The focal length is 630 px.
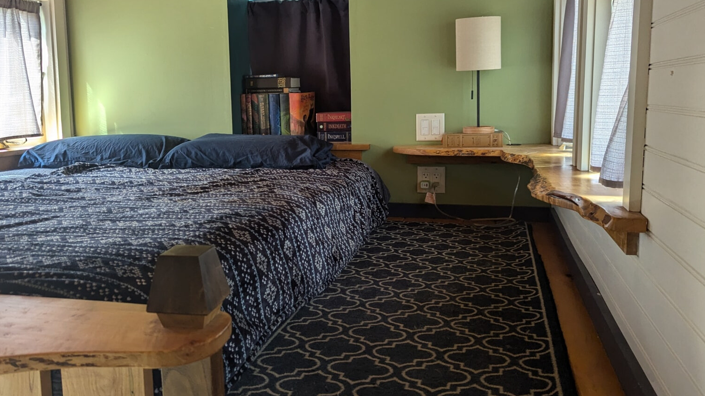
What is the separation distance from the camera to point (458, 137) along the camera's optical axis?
3819 millimetres

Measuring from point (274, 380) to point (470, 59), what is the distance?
242cm

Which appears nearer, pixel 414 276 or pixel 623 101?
pixel 623 101

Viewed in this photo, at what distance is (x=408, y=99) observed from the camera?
402 centimetres

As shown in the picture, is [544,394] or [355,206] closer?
[544,394]

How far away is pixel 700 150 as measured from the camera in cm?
124

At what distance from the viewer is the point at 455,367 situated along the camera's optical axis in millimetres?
1961

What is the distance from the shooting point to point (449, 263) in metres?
3.10

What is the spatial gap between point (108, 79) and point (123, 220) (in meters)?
2.55

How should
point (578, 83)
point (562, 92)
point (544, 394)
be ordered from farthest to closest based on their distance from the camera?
point (562, 92), point (578, 83), point (544, 394)

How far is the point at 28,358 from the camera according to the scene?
0.87 meters

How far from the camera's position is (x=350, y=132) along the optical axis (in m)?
4.22

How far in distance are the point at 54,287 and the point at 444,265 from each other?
1965 millimetres

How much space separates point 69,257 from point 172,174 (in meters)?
1.71

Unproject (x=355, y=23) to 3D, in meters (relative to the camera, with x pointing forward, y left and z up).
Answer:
(3.99, -0.02, 1.11)

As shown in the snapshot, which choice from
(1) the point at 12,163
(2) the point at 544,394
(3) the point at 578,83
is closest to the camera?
(2) the point at 544,394

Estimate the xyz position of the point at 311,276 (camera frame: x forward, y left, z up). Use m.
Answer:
(2.47, 0.16, -0.30)

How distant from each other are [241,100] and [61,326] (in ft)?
11.2

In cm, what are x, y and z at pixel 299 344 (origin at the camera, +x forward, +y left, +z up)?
(214, 18, -49)

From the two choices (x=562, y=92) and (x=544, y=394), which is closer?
(x=544, y=394)

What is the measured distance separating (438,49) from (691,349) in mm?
2907

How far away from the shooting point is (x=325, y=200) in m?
2.88

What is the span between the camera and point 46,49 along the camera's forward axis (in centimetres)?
415
